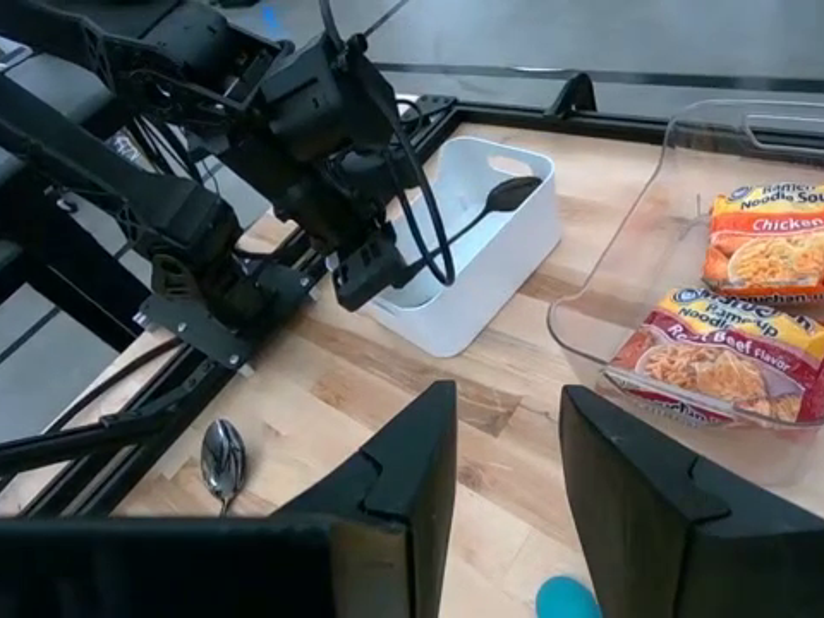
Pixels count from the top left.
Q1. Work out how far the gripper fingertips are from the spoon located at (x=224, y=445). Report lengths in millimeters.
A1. Approx. 446 mm.

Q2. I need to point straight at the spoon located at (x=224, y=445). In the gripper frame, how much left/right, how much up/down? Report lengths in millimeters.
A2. 217 mm left, 224 mm down.

